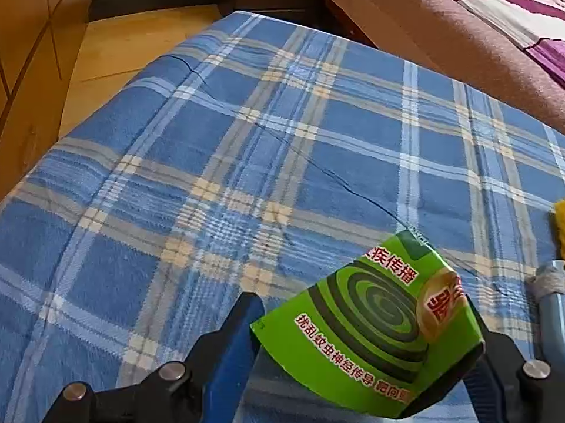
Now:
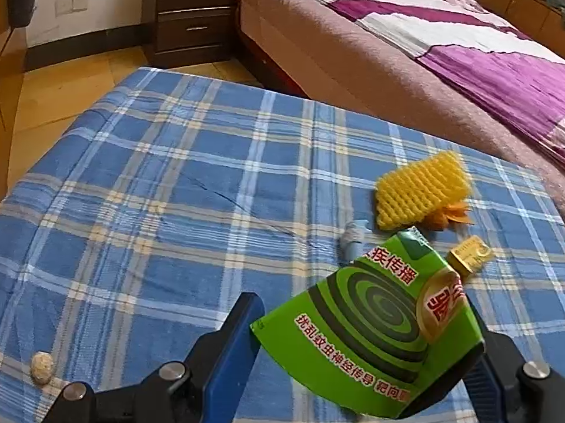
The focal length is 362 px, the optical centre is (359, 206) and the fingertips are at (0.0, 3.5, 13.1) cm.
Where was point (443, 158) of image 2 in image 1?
out of view
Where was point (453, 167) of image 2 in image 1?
out of view
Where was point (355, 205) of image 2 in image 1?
[536, 233]
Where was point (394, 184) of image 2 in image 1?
out of view
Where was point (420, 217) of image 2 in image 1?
out of view
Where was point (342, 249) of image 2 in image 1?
[535, 298]
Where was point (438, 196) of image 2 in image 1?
out of view
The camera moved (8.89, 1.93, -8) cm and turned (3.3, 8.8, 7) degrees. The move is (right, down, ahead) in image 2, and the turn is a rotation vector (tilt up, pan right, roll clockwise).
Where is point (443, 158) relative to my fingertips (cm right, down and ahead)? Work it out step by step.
Match in image 1: out of view, so can't triangulate
Depth: about 30.9 cm
Right of the camera: about 7.3 cm
Down from the camera: about -4.2 cm
Offset = (right, down, depth) - fingertips = (7.3, -4.2, 30.9) - (0.0, 3.5, 13.1) = (7.3, -7.7, 17.8) cm
Between the fingers? no
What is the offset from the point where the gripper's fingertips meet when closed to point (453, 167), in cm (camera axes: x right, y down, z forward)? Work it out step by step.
Match in image 1: out of view, so can't triangulate
Depth: about 30.1 cm
Right of the camera: about 8.1 cm
Down from the camera: about -3.4 cm
Offset = (right, down, depth) - fingertips = (8.1, -3.4, 30.1) - (0.0, 3.5, 13.1) = (8.1, -6.9, 17.0) cm
Between the fingers? no
